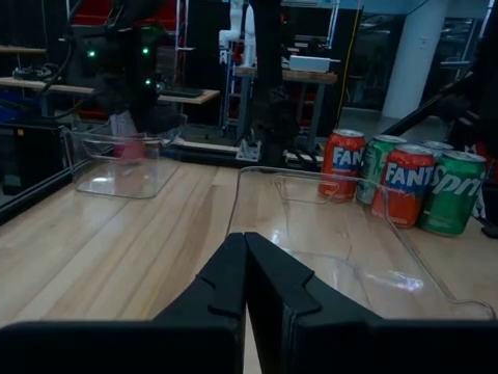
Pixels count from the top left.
Hit the green can at (460, 172) sideways toward the farthest side edge of the frame. Which way is that, left or right? -> left
If the green can at (460, 172) swapped spots with whatever lies at the centre of the frame, would the centre item head left or right? -> right
